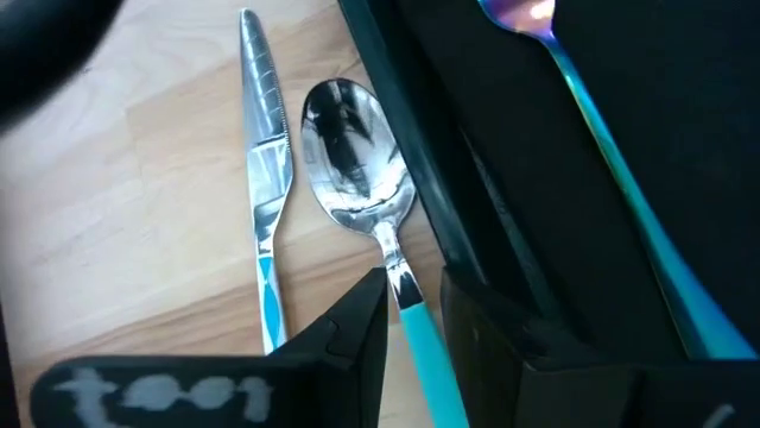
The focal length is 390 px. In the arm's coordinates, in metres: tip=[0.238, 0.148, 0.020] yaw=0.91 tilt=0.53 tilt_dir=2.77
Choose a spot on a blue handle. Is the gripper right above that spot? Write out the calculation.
Blue handle: at (429, 351)
Spot straight below the gripper: (424, 283)
Gap right in the image ≈ 0.001 m
Gap up in the image ≈ -0.023 m
Image right, in the arm's axes = (cos(yaw), sin(yaw)) = (cos(0.91), sin(0.91)) = (0.614, 0.790)
Image up, in the arm's axes = (-sin(yaw), cos(yaw)) = (-0.790, 0.614)
Move = gap right · image right + gap up · image up = 0.001 · (0.614, 0.790) + (-0.023) · (-0.790, 0.614) = (0.019, -0.013) m
Goal = tip + move = (0.238, 0.148) + (0.019, -0.013) = (0.257, 0.135) m
Distance to move = √(0.019² + (-0.013)²) = 0.023 m
Lined up (within 0.02 m)? 0.023 ≥ 0.02, so no
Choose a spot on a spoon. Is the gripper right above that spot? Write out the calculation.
Spoon: at (362, 186)
Spot straight below the gripper: (424, 283)
Gap right in the image ≈ -0.021 m
Gap up in the image ≈ 0.035 m
Image right, in the arm's axes = (cos(yaw), sin(yaw)) = (cos(0.91), sin(0.91)) = (0.614, 0.790)
Image up, in the arm's axes = (-sin(yaw), cos(yaw)) = (-0.790, 0.614)
Move = gap right · image right + gap up · image up = -0.021 · (0.614, 0.790) + 0.035 · (-0.790, 0.614) = (-0.041, 0.005) m
Goal = tip + move = (0.238, 0.148) + (-0.041, 0.005) = (0.197, 0.153) m
Distance to move = √((-0.041)² + 0.005²) = 0.041 m
Lined up (within 0.02 m)? 0.041 ≥ 0.02, so no
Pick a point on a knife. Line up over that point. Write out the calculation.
Knife: at (267, 136)
Spot straight below the gripper: (424, 283)
Gap right in the image ≈ -0.062 m
Gap up in the image ≈ 0.059 m
Image right, in the arm's axes = (cos(yaw), sin(yaw)) = (cos(0.91), sin(0.91)) = (0.614, 0.790)
Image up, in the arm's axes = (-sin(yaw), cos(yaw)) = (-0.790, 0.614)
Move = gap right · image right + gap up · image up = -0.062 · (0.614, 0.790) + 0.059 · (-0.790, 0.614) = (-0.085, -0.013) m
Goal = tip + move = (0.238, 0.148) + (-0.085, -0.013) = (0.153, 0.135) m
Distance to move = √((-0.085)² + (-0.013)²) = 0.086 m
Lined up to begin with (within 0.02 m)? 0.086 ≥ 0.02, so no
